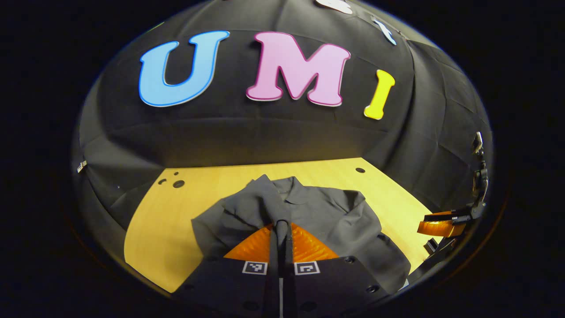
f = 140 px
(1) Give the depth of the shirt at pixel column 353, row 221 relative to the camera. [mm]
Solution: 346 mm
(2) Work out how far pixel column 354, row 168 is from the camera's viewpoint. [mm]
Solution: 672 mm
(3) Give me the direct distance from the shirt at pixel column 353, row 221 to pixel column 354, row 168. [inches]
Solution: 15.8 in
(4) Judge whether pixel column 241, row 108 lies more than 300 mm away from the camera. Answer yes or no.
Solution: yes
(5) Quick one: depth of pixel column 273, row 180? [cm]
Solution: 52.9 cm
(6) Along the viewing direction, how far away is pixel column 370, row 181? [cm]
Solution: 57.6 cm
